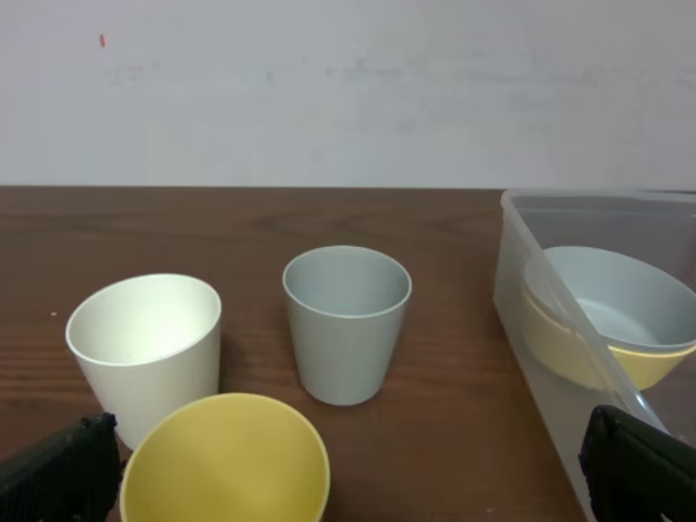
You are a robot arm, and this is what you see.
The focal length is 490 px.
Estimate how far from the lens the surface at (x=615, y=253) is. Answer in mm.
374
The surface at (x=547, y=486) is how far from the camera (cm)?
27.1
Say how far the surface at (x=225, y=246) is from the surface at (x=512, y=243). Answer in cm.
27.5
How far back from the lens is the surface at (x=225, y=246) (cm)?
47.8
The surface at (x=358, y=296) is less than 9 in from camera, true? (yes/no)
No
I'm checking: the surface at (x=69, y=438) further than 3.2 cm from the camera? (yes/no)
Yes
